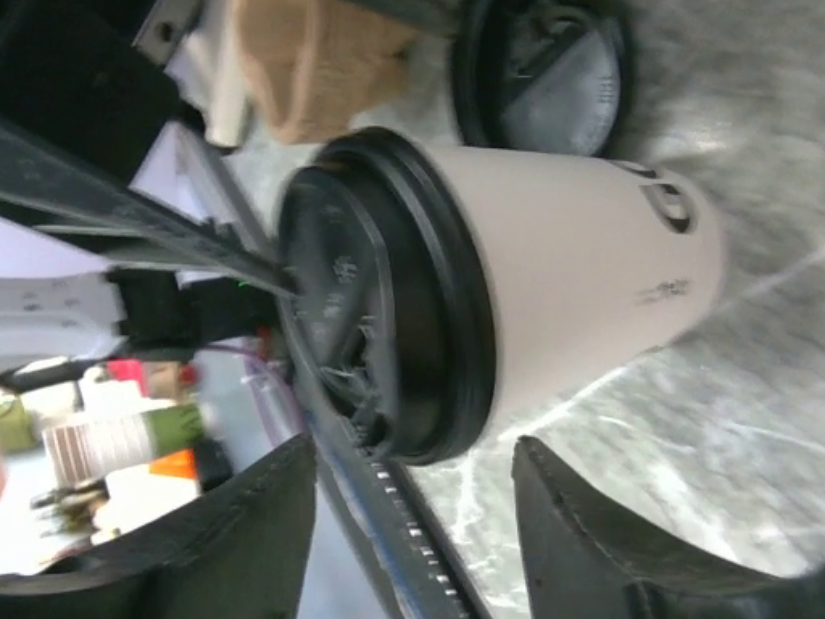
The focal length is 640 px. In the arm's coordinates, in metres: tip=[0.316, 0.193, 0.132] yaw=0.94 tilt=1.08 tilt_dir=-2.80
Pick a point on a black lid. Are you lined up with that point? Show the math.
Black lid: at (542, 63)
Spot straight below the gripper: (433, 443)
Offset right in the image ~ -0.092 m (as if seen from straight overhead; perspective puts the point's pixel right of the landing spot)
Offset up in the image ~ 0.095 m
Image right, in the arm's axes = (cos(yaw), sin(yaw)) = (cos(0.94), sin(0.94)) = (0.590, 0.808)
Image up, in the arm's axes = (-sin(yaw), cos(yaw)) = (-0.808, 0.590)
Move = offset right * image right + offset up * image up = -0.092 * (0.590, 0.808) + 0.095 * (-0.808, 0.590) = (-0.131, -0.018) m
New position = tip + move = (0.316, 0.193) + (-0.131, -0.018) = (0.185, 0.175) m
Distance to move = sqrt((-0.131)**2 + (-0.018)**2) = 0.132 m
Lined up (within 0.02 m)? 0.132 >= 0.02, so no
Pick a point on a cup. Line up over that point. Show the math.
Cup: at (477, 281)
Spot straight below the gripper: (433, 443)
Offset right in the image ~ 0.006 m
Offset up in the image ~ 0.039 m
Image right, in the arm's axes = (cos(yaw), sin(yaw)) = (cos(0.94), sin(0.94)) = (0.590, 0.808)
Image up, in the arm's axes = (-sin(yaw), cos(yaw)) = (-0.808, 0.590)
Move = offset right * image right + offset up * image up = 0.006 * (0.590, 0.808) + 0.039 * (-0.808, 0.590) = (-0.028, 0.028) m
New position = tip + move = (0.316, 0.193) + (-0.028, 0.028) = (0.288, 0.221) m
Distance to move = sqrt((-0.028)**2 + 0.028**2) = 0.040 m
Lined up before the move (within 0.02 m)? 0.040 >= 0.02, so no
